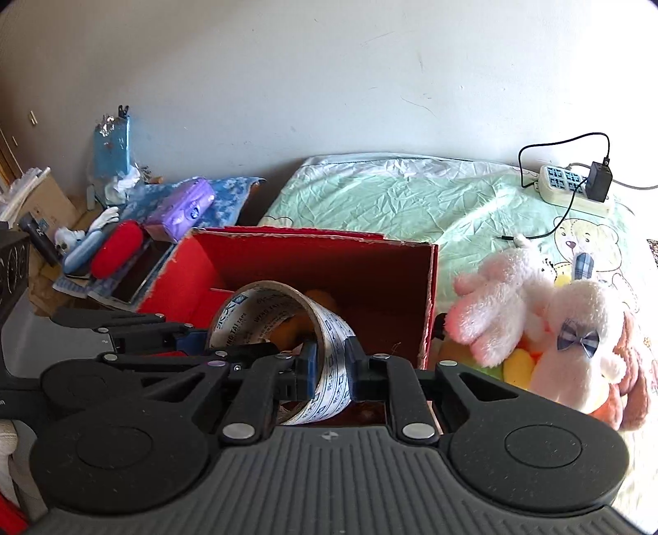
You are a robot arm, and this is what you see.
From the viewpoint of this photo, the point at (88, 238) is 65.0 cm away.
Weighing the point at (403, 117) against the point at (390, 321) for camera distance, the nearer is the point at (390, 321).
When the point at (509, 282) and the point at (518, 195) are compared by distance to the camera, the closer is the point at (509, 282).
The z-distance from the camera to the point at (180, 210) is 59.1 cm.
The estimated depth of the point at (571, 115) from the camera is 42.5 cm.
